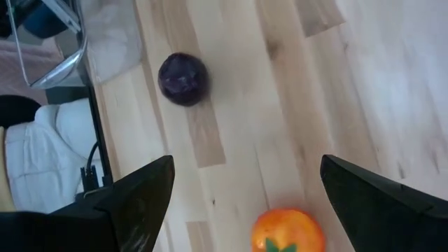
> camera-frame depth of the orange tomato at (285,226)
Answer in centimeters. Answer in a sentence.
The camera sees the orange tomato at (285,226) at a depth of 21.3 cm.
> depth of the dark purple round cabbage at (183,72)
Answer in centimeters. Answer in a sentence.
The camera sees the dark purple round cabbage at (183,72) at a depth of 25.9 cm.
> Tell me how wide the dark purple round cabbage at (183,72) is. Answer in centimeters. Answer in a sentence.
Width-wise, the dark purple round cabbage at (183,72) comes in at 6.2 cm.
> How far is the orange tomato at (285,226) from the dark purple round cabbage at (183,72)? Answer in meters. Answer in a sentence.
The actual distance between the orange tomato at (285,226) and the dark purple round cabbage at (183,72) is close to 0.193 m.
